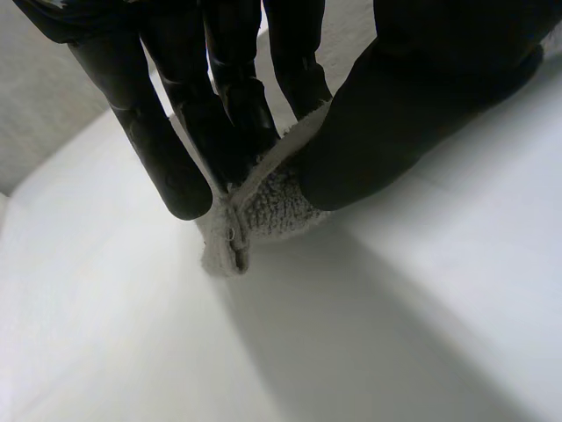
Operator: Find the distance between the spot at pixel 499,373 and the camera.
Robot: 126 mm.
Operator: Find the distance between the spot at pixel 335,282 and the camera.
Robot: 180 mm.
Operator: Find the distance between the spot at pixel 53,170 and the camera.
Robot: 578 mm.
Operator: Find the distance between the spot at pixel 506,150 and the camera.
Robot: 178 mm.
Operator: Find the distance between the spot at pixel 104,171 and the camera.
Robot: 448 mm.
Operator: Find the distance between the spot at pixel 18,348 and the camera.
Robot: 295 mm.
